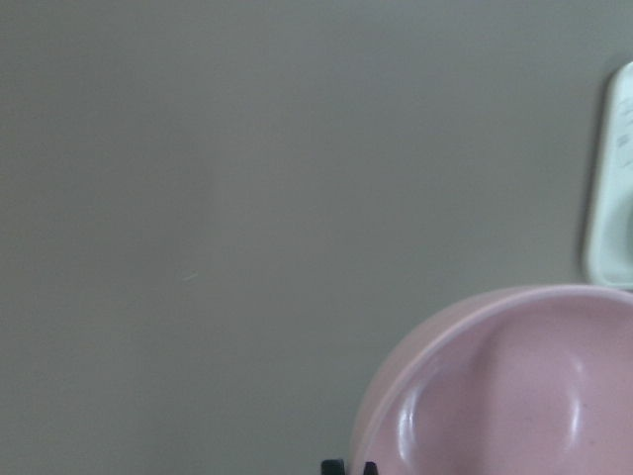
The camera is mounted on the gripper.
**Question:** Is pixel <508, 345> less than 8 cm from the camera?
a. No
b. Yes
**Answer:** a.

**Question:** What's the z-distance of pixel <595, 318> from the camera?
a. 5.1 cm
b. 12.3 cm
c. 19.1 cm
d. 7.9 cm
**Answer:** c.

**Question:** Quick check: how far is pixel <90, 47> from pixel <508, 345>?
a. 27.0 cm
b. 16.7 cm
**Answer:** a.

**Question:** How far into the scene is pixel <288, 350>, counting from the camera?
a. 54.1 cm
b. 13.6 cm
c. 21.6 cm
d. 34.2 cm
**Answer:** d.

